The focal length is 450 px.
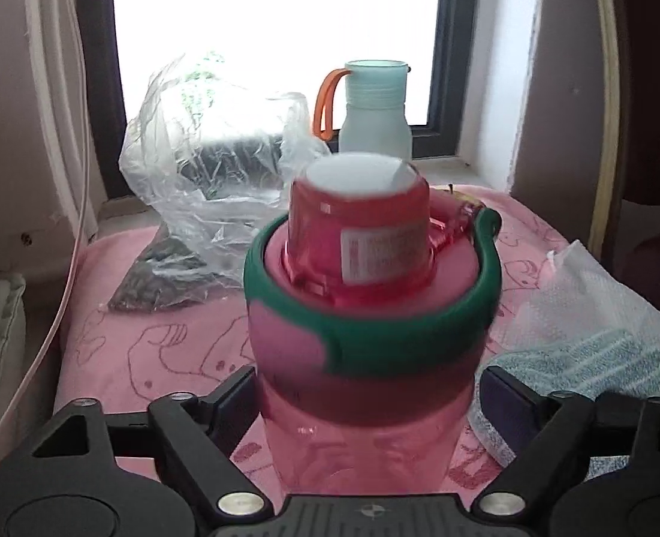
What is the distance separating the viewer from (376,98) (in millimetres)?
341

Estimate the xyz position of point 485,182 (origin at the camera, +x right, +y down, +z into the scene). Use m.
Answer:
(0.209, -0.118, 0.571)

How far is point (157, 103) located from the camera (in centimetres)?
24.6

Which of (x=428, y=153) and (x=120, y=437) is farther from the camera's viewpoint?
(x=428, y=153)

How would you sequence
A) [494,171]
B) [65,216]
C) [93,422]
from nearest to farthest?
1. [93,422]
2. [65,216]
3. [494,171]

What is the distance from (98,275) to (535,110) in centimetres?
50.9

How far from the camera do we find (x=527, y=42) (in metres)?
0.429

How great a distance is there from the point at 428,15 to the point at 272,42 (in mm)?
206

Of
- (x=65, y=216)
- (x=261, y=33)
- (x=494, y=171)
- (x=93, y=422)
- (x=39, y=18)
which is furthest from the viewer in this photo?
(x=494, y=171)

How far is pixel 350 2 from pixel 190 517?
1.831ft

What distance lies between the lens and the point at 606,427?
0.080 m

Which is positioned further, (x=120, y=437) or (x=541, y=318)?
(x=541, y=318)

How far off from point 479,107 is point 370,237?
54.6 cm

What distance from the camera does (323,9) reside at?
18.79 inches

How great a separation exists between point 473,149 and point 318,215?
562mm

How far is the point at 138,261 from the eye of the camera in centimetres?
37.7

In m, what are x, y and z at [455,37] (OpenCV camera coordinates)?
(0.157, -0.300, 0.504)

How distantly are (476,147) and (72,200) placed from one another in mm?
515

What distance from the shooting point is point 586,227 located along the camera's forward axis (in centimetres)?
53.7

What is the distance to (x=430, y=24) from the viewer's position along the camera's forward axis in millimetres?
513

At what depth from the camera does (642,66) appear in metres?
0.368

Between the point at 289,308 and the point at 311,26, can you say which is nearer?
the point at 289,308

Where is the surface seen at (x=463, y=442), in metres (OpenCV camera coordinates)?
(0.076, 0.103, 0.240)
